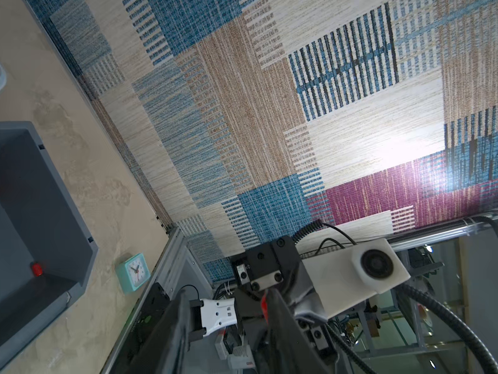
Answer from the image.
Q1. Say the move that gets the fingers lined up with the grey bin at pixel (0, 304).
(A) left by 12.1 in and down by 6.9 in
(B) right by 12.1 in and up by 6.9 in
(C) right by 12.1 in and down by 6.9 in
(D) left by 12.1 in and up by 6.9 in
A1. A

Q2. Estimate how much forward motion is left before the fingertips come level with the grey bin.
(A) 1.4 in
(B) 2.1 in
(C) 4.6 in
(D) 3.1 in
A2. C

